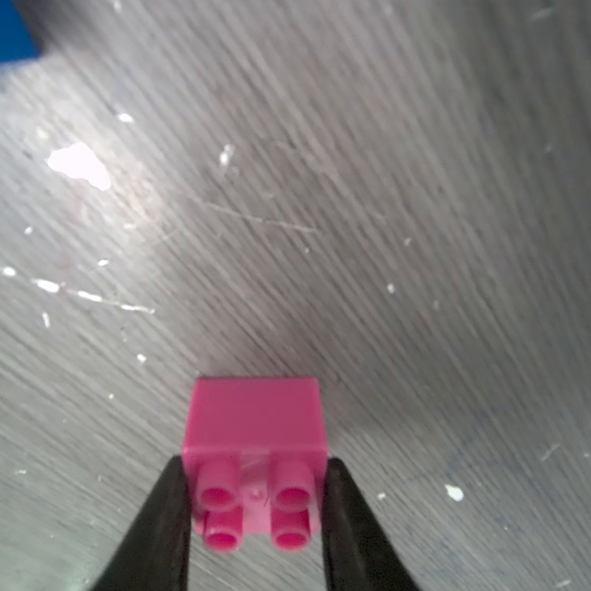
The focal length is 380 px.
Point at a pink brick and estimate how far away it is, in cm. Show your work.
Pixel: (254, 436)
Endpoints: (184, 465), (327, 464)
Size in pixels = √((327 - 184)² + (465 - 464)²) = 143 px
Actual size ≈ 3.1 cm
Distance = focal length · actual size / size in pixels = 380 · 3.1 / 143 = 8.2 cm
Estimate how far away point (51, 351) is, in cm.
9.4
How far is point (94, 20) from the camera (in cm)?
6.1
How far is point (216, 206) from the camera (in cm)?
7.6
